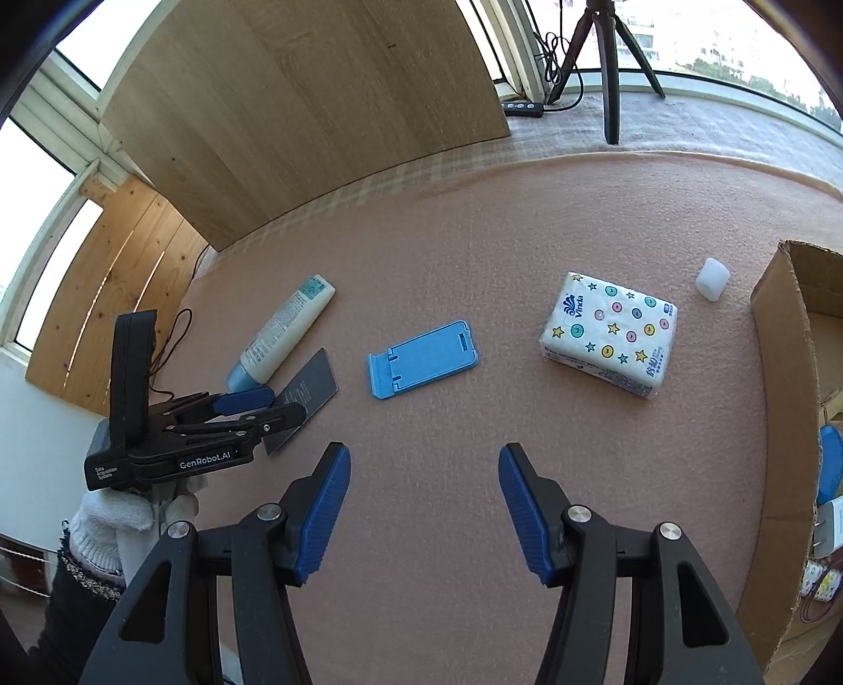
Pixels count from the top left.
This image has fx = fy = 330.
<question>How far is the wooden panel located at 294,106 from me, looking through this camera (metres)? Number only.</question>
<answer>0.28</answer>
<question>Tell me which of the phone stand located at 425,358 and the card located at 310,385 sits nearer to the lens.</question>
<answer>phone stand</answer>
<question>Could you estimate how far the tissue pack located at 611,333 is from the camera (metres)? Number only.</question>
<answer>0.15</answer>
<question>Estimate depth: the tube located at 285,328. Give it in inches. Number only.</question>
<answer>11</answer>
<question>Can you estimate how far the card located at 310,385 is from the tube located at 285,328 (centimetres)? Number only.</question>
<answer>6</answer>
